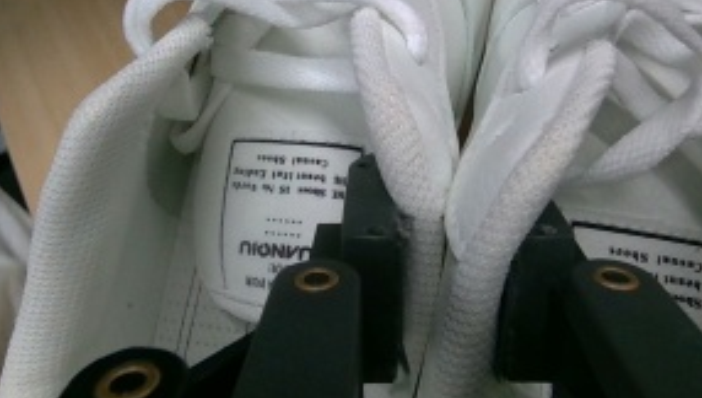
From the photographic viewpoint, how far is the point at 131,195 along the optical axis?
0.377 feet

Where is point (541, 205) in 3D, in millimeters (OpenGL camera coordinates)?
(29, -1, -80)

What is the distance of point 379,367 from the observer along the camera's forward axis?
0.269 ft

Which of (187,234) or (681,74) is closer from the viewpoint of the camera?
(681,74)

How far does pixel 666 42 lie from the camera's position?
0.103m

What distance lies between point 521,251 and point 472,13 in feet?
0.316

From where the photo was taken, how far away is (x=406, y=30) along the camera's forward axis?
108 mm

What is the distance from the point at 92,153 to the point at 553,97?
0.081m

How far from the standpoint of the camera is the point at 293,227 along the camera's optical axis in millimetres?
130

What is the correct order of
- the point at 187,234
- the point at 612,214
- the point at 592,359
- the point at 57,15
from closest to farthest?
the point at 592,359
the point at 612,214
the point at 187,234
the point at 57,15

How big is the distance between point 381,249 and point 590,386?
0.108ft

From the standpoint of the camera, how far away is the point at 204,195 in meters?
0.141

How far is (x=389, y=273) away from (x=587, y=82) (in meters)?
0.045

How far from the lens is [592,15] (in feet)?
0.328

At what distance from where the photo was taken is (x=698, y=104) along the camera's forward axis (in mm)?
92

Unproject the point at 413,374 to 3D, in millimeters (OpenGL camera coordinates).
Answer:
(11, -30, -92)

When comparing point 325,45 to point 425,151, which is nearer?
point 425,151

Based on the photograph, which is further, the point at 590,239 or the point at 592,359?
the point at 590,239

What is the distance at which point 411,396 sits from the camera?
0.304 feet

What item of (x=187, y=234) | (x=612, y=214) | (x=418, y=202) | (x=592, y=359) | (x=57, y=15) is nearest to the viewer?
(x=592, y=359)

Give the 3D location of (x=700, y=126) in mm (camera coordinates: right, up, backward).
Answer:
(64, 13, -93)

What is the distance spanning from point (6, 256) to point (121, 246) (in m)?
0.184

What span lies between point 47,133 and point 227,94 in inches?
7.64
